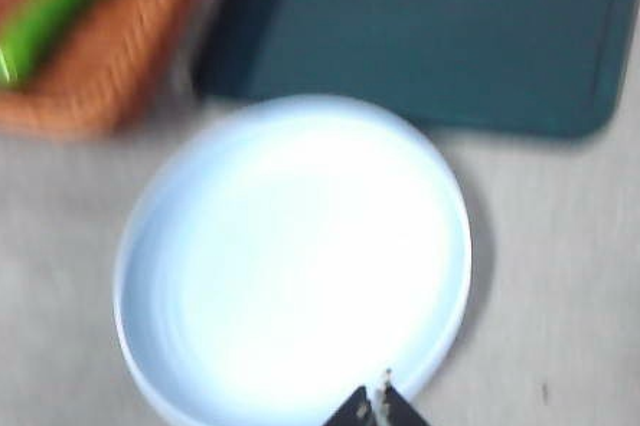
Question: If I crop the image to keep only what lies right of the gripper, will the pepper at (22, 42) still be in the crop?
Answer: no

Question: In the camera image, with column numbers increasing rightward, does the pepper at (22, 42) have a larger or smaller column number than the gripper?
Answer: smaller

